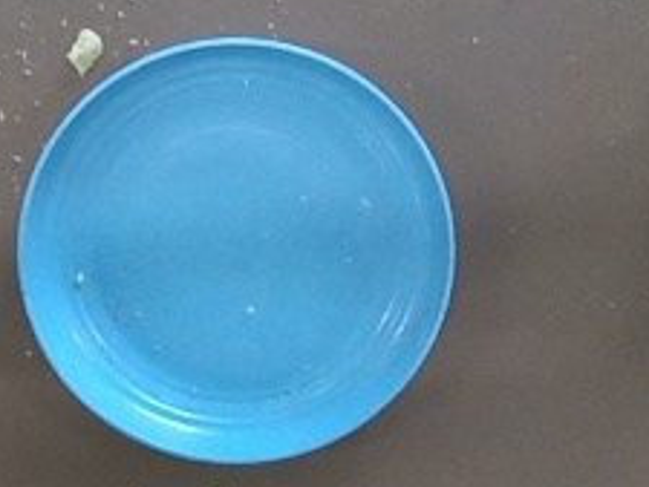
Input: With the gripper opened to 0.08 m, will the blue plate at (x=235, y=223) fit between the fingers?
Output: No
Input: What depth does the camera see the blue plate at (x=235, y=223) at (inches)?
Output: 20.6 in
